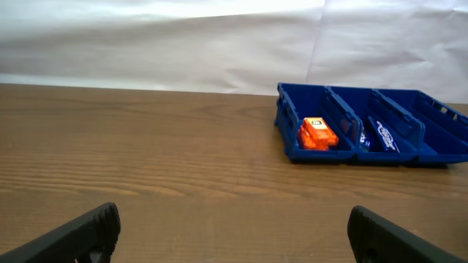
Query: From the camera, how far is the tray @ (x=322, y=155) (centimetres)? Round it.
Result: 37
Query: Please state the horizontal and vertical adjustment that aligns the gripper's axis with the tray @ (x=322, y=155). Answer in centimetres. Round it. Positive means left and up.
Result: (-13, -12)
